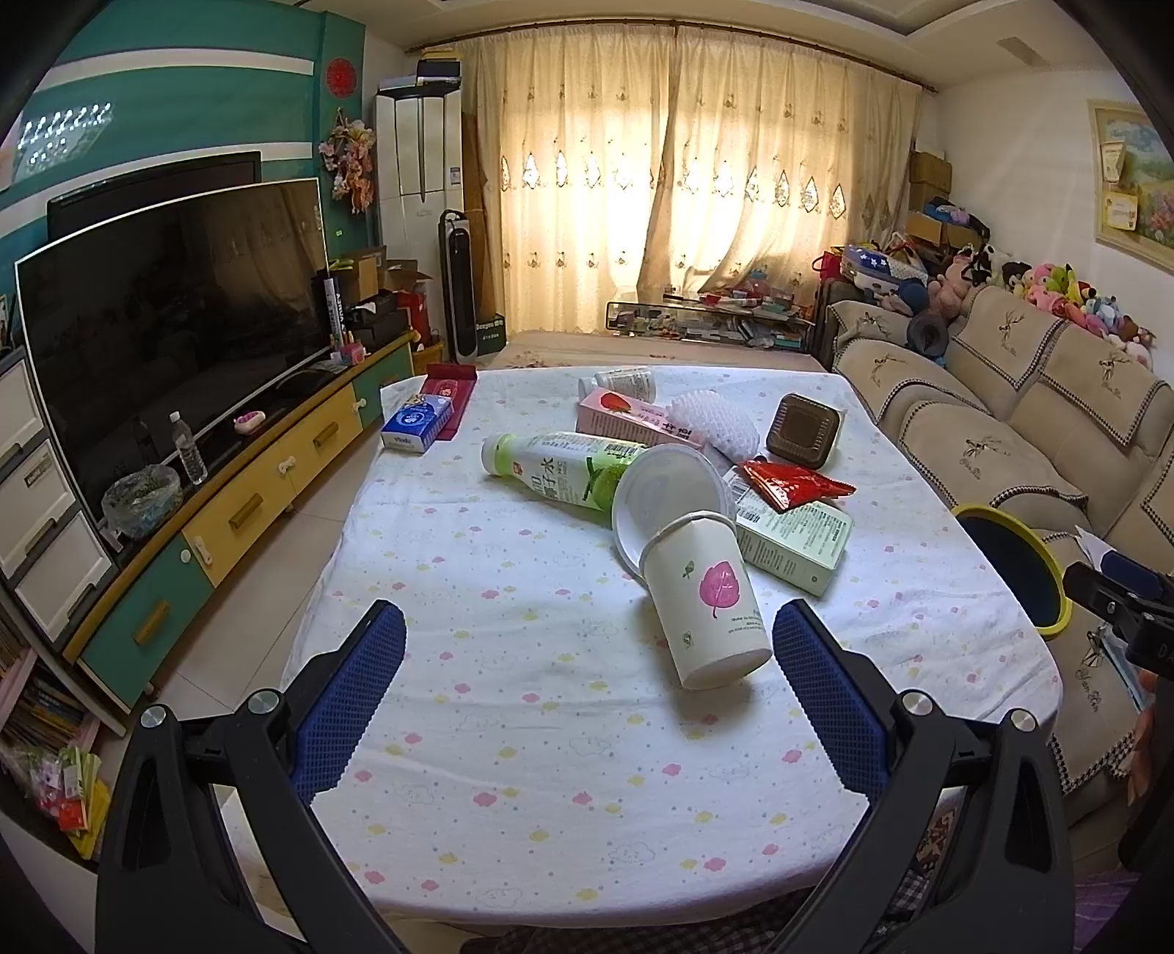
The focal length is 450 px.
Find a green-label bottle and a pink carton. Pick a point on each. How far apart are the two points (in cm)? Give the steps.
Green-label bottle: pixel (566, 467), depth ≈ 35.9 cm
Pink carton: pixel (632, 419), depth ≈ 41.4 cm
Offset in the image plane ≈ 7.5 cm
Depth offset = 41.4 − 35.9 = 5.5 cm
Distance = √(offset in the image plane² + depth offset²) = √(7.5² + 5.5²) = 9.3 cm
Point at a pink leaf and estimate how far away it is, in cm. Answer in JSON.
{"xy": [719, 585], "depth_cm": 23.0}
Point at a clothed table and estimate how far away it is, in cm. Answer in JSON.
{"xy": [514, 661], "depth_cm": 26.2}
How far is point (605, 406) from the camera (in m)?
0.428
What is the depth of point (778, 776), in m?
0.192
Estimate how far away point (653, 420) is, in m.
0.424
